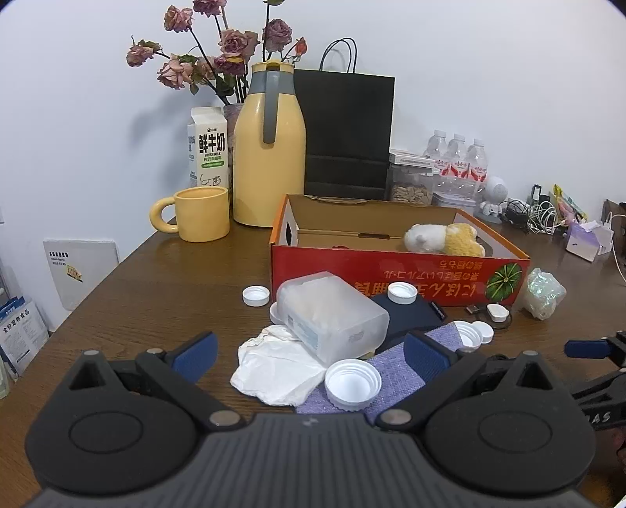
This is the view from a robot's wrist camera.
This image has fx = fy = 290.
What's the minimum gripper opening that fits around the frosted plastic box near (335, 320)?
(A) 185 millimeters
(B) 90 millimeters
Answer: (B)
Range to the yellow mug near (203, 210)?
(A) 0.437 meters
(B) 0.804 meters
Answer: (A)
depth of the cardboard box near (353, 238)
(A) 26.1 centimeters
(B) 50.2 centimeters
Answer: (B)
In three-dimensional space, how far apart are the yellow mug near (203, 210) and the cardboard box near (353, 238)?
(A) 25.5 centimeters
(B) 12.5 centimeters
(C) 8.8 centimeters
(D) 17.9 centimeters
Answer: (A)
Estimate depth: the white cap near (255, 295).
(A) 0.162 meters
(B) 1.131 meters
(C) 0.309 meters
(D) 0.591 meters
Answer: (C)
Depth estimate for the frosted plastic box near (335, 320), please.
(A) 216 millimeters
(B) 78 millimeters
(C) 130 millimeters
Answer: (A)
